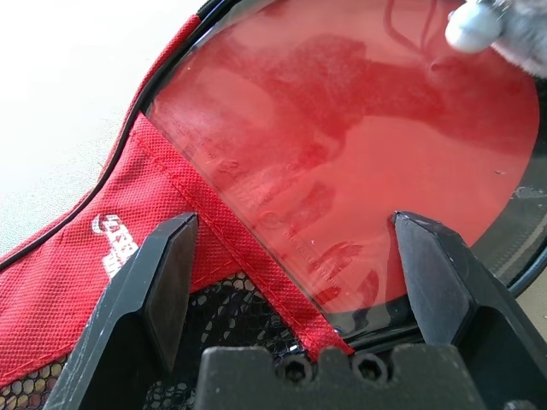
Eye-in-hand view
> What's the depth of the ping-pong paddle seen at <359, 145> in this frame, in mm? Just the number.
135
> Quick one: depth of pixel <496, 329>, in mm? Just the number.
72
> the depth at the white logo seen at <114, 243>, in mm? Just the number.
129
> Between pixel <496, 329> and the ping-pong paddle seen at <359, 145>, how far is it, in mm? Just the number.
82
> So which is further, pixel <283, 216> or pixel <474, 342>?
pixel <283, 216>
> Give me the range from the camera to pixel <193, 103>. (Unit: mm) Just the number.
152
